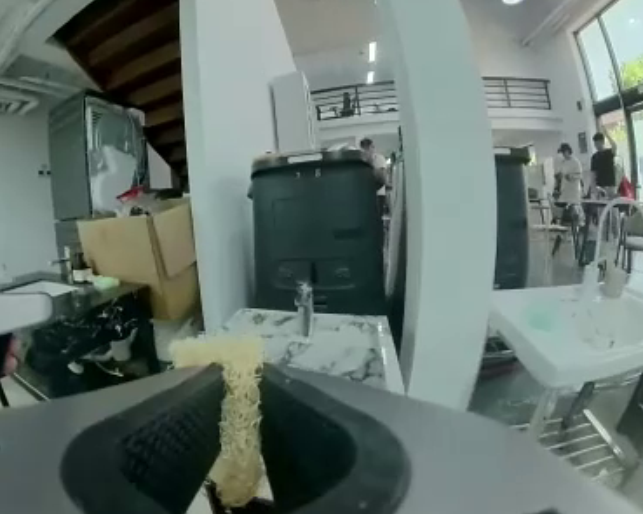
closer one (the point at [309, 263], the point at [14, 140]):
The point at [309, 263]
closer one (the point at [333, 128], the point at [61, 267]):
The point at [61, 267]
closer one (the point at [335, 77], the point at [147, 290]):
The point at [147, 290]
